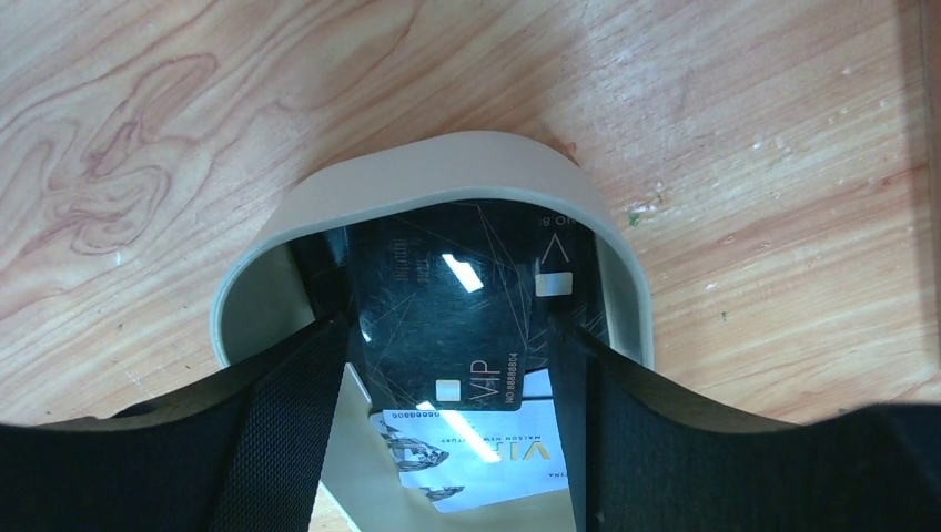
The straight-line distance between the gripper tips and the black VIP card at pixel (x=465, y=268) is 21 millimeters.
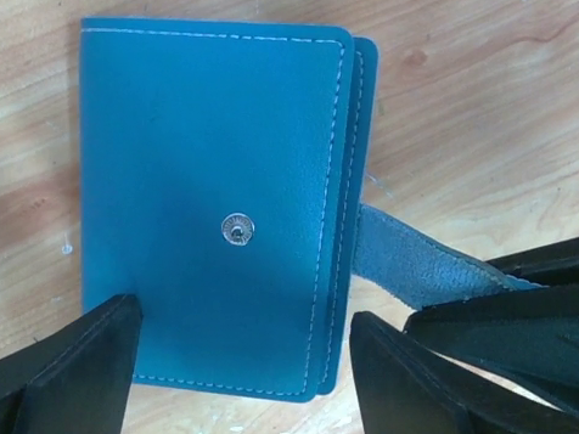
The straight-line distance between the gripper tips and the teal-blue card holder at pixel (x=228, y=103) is 58 millimeters.
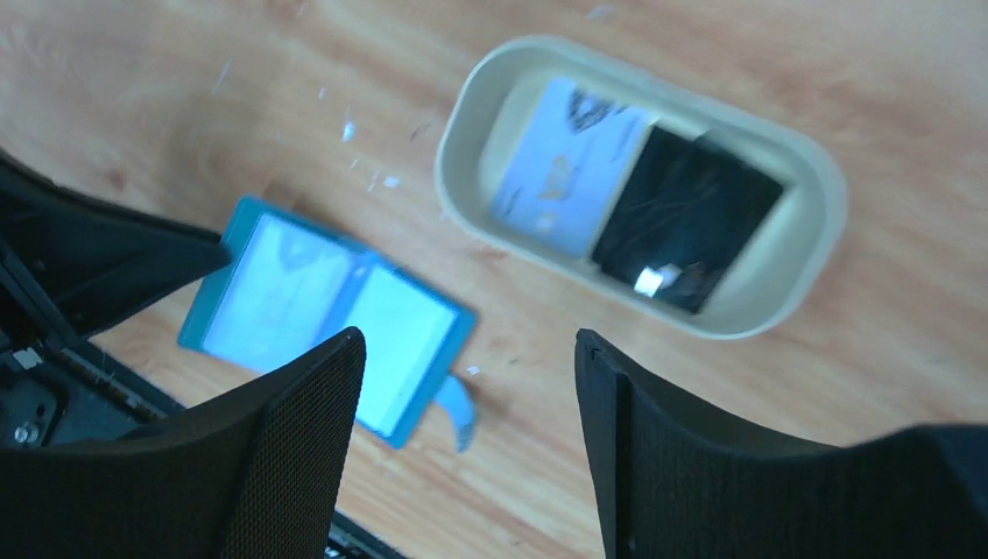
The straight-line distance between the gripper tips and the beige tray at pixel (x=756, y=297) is 195 millimeters.
